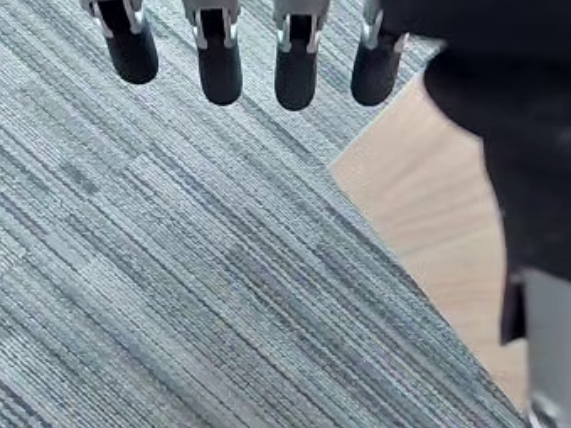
please estimate depth for pixel (317, 312)
No need to be exact.
Answer: The picture puts pixel (317, 312) at a depth of 57 cm.
Let me check the distance from pixel (63, 383) to pixel (103, 149). No need to be exact.
Answer: The direct distance between pixel (63, 383) and pixel (103, 149) works out to 24 cm.
100 cm: is pixel (261, 282) farther than that from the camera? Yes or no?
Answer: no
Checking: how far is pixel (450, 145) from my camera right now? No need to be exact.
Answer: The depth of pixel (450, 145) is 39 cm.
What depth does the camera see pixel (186, 390) at? No need to be exact.
Answer: In camera coordinates, pixel (186, 390) has a depth of 52 cm.
What's the distance between pixel (450, 145) and pixel (391, 177)? No need to be exact.
Answer: Taking depth into account, pixel (450, 145) and pixel (391, 177) are 9 cm apart.
Range to pixel (391, 177)? No need to be exact.
Answer: Pixel (391, 177) lies at roughly 47 cm from the camera.
How far back from the lens is pixel (103, 149)? No need to be exact.
Answer: Measured from the camera, pixel (103, 149) is 56 cm away.
